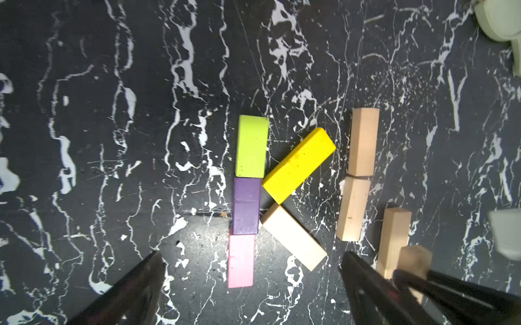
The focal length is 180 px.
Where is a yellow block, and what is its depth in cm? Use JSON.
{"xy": [312, 151], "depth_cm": 20.4}
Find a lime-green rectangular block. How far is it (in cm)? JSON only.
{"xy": [254, 125], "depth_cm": 18.8}
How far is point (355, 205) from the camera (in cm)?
22.4
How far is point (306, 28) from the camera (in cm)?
19.9
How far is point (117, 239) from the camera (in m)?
0.192
